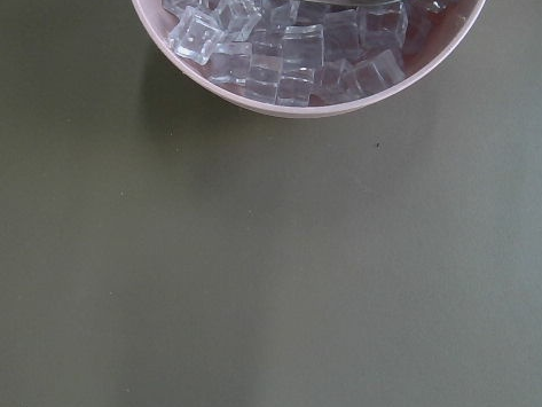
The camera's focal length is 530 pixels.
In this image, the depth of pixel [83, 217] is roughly 36.3 cm.
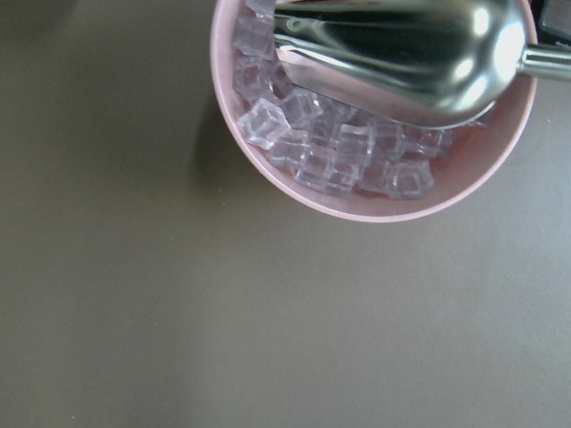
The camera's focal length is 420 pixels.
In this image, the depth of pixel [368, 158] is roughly 29.2 cm.
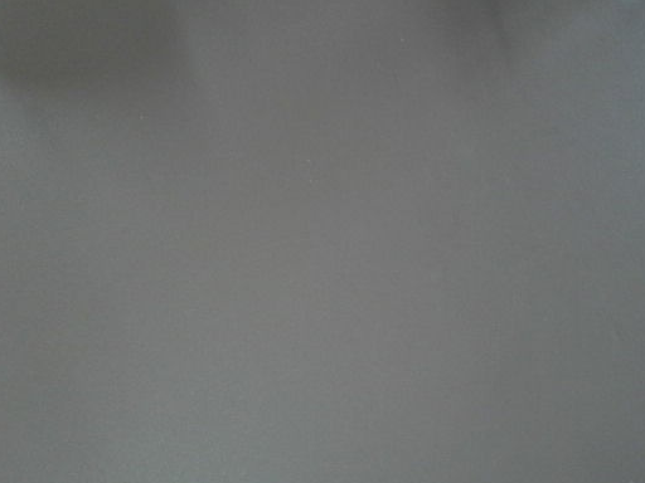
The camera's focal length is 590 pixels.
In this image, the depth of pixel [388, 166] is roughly 33.3 cm.
